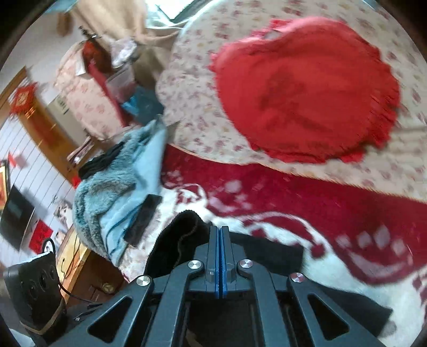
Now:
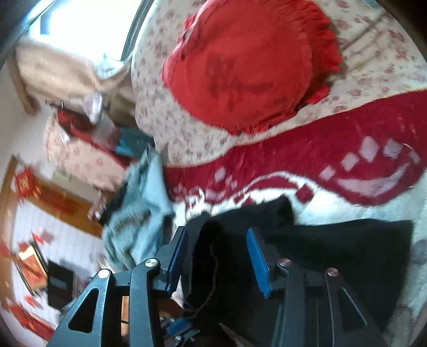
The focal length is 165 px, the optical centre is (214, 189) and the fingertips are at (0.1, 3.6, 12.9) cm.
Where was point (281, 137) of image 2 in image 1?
[309, 183]
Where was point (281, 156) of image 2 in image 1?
[306, 204]
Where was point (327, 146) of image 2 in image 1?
[350, 216]
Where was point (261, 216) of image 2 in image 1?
[276, 256]
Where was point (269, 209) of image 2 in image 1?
[286, 255]
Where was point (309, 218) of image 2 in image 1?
[315, 274]
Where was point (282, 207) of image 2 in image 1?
[297, 256]
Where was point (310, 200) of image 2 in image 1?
[320, 258]
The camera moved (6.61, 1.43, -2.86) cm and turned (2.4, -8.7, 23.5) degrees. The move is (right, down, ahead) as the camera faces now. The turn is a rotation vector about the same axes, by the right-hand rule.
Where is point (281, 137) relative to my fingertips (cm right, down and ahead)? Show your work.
In image 1: (309, 183)
Lens distortion: too large to triangulate
Estimated depth ≈ 24.1 cm
Right of the camera ≈ 10.7 cm
Down from the camera ≈ -8.3 cm
Offset = (right, down, depth) - fingertips = (10.7, -8.3, 24.1) - (0.1, 3.6, 12.9) = (10.6, -11.9, 11.2) cm
Would the fingertips close on that exact spot? no
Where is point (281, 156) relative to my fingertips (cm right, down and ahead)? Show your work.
In image 1: (306, 204)
Lens distortion: too large to triangulate
Estimated depth ≈ 22.1 cm
Right of the camera ≈ 9.7 cm
Down from the camera ≈ -4.7 cm
Offset = (right, down, depth) - fingertips = (9.7, -4.7, 22.1) - (0.1, 3.6, 12.9) = (9.6, -8.3, 9.2) cm
Would the fingertips close on that exact spot? no
